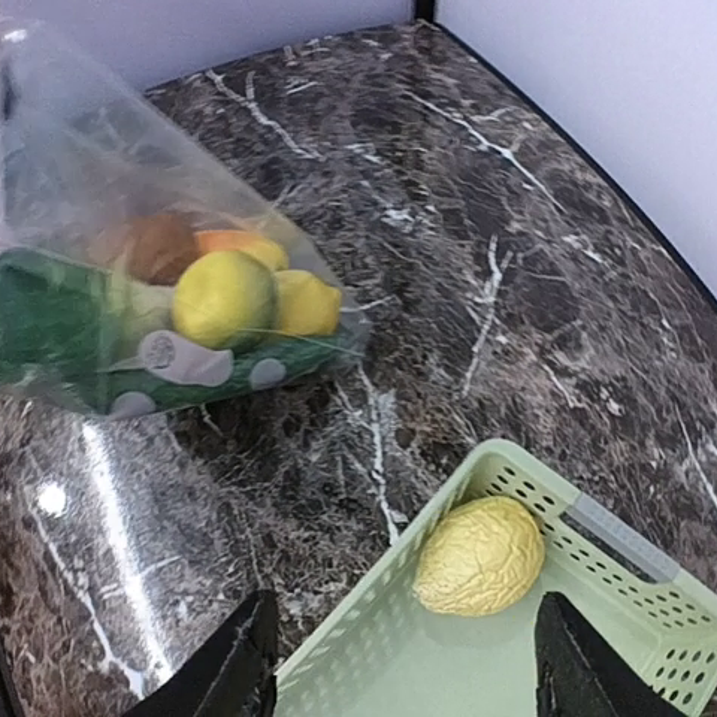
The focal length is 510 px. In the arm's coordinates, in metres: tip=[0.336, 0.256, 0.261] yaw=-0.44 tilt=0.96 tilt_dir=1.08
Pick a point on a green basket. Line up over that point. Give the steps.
Green basket: at (384, 656)
Spot straight below the gripper: (384, 619)
Gap right in the picture ≈ 0.001 m
Gap up in the picture ≈ -0.025 m
Picture right, in the arm's axes = (cos(yaw), sin(yaw)) = (cos(-0.44), sin(-0.44)) = (0.905, -0.426)
Picture up, in the arm's axes = (-sin(yaw), cos(yaw)) = (0.426, 0.905)
Move = gap right × picture right + gap up × picture up = 0.001 × (0.905, -0.426) + (-0.025) × (0.426, 0.905) = (-0.010, -0.023) m
Goal = tip + move = (0.336, 0.256) + (-0.010, -0.023) = (0.326, 0.233) m
Length of the move = √((-0.010)² + (-0.023)²) = 0.025 m
Lined up to begin with (within 0.02 m)? 0.025 ≥ 0.02, so no
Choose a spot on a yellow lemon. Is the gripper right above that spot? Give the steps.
Yellow lemon: at (308, 302)
Spot straight below the gripper: (384, 619)
Gap right in the picture ≈ -0.056 m
Gap up in the picture ≈ 0.209 m
Picture right, in the arm's axes = (cos(yaw), sin(yaw)) = (cos(-0.44), sin(-0.44)) = (0.905, -0.426)
Picture up, in the arm's axes = (-sin(yaw), cos(yaw)) = (0.426, 0.905)
Move = gap right × picture right + gap up × picture up = -0.056 × (0.905, -0.426) + 0.209 × (0.426, 0.905) = (0.038, 0.213) m
Goal = tip + move = (0.336, 0.256) + (0.038, 0.213) = (0.374, 0.469) m
Length of the move = √(0.038² + 0.213²) = 0.216 m
Lined up (within 0.02 m)? 0.216 ≥ 0.02, so no
